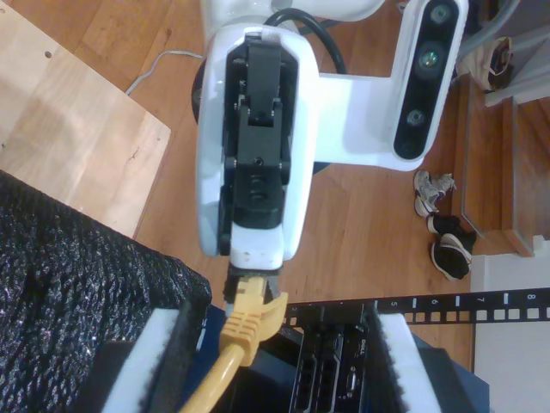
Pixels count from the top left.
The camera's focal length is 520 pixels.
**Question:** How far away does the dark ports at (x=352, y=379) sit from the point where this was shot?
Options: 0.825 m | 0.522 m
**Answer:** 0.522 m

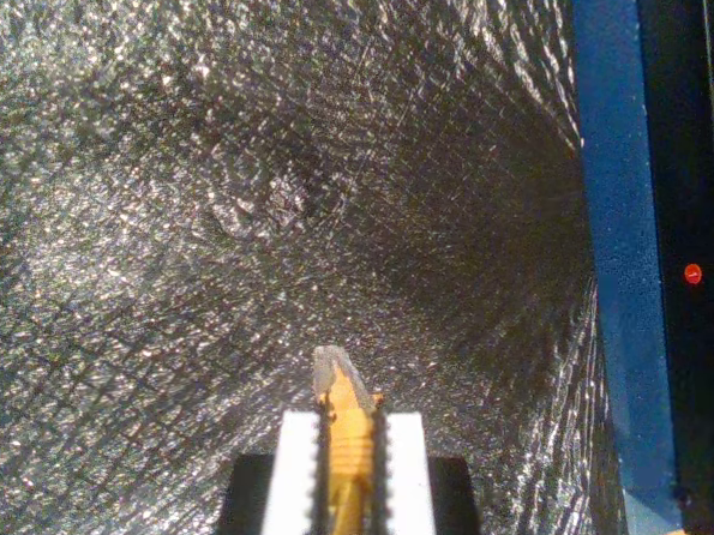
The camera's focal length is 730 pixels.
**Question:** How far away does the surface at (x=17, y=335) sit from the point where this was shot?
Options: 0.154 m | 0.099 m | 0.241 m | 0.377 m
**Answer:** 0.241 m

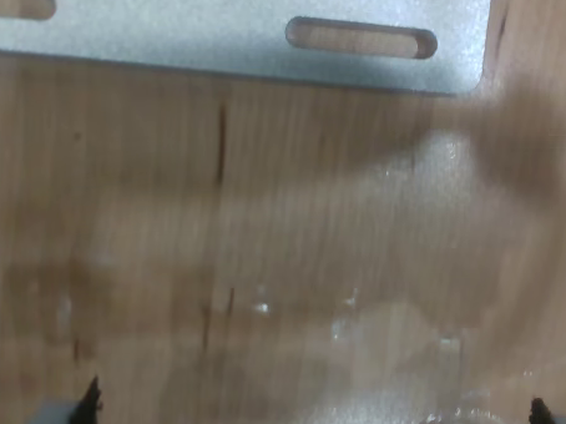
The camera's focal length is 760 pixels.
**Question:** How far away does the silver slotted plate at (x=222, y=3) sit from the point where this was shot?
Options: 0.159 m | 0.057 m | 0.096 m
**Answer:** 0.159 m

